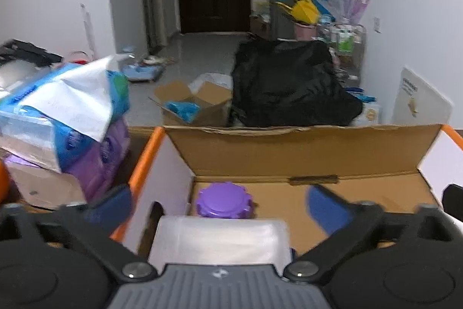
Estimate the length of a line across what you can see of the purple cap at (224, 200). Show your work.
Physical span ≈ 5.4 cm
Edge pixels: (195, 200), (252, 200)
Span in the image = 252 - 195 = 57 px
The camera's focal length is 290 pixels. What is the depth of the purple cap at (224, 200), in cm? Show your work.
Depth = focal length · physical span / span in the image = 290 · 5.4 / 57 = 27.5 cm
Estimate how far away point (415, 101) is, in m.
1.037
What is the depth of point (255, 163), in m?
0.294
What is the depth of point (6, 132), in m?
0.226
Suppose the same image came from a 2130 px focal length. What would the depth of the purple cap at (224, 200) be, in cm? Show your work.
Depth = focal length · physical span / span in the image = 2130 · 5.4 / 57 = 201.8 cm
